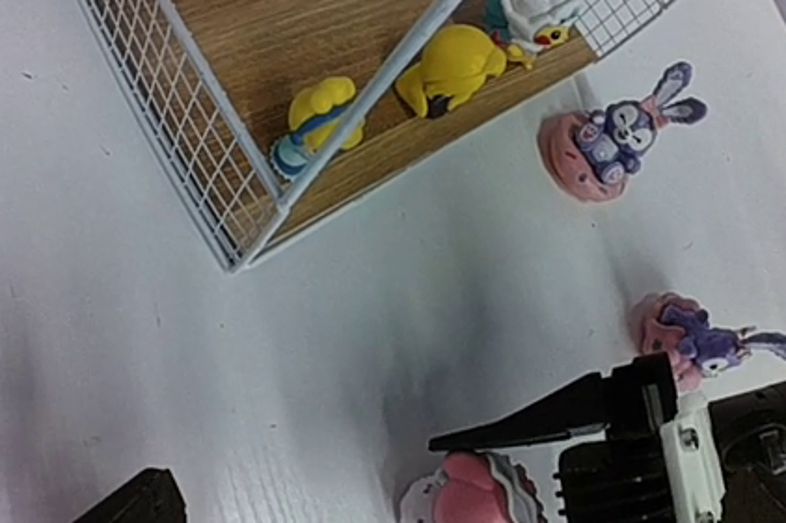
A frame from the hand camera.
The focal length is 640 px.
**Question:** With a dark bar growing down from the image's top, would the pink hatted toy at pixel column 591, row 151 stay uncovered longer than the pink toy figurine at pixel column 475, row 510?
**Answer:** No.

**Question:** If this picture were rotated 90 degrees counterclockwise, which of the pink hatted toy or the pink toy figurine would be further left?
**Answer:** The pink hatted toy.

